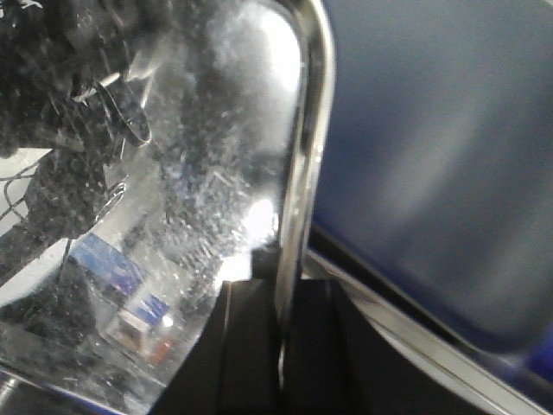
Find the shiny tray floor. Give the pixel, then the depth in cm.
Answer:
[191, 156], 13.9 cm

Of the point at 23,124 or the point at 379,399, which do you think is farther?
the point at 23,124

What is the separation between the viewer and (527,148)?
0.880 ft

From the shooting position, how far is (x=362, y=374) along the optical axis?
6.7cm

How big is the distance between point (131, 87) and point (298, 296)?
86mm

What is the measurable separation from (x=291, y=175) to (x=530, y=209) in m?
0.20

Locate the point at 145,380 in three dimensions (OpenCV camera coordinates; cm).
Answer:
(-5.1, 7.4, 17.0)

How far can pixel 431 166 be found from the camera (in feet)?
0.92

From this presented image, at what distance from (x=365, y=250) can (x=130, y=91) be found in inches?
7.43

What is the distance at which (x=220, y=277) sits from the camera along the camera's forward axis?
0.14m

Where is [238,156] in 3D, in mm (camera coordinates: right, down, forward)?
(-12, -11, 133)

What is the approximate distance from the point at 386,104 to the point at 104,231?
0.665 feet

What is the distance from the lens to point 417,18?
0.923 feet

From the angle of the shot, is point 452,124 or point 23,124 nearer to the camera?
point 23,124

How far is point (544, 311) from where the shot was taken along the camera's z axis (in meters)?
0.26

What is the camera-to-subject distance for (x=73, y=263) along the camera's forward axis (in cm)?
16.2

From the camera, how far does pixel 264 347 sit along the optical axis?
81 millimetres

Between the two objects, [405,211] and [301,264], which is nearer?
[301,264]
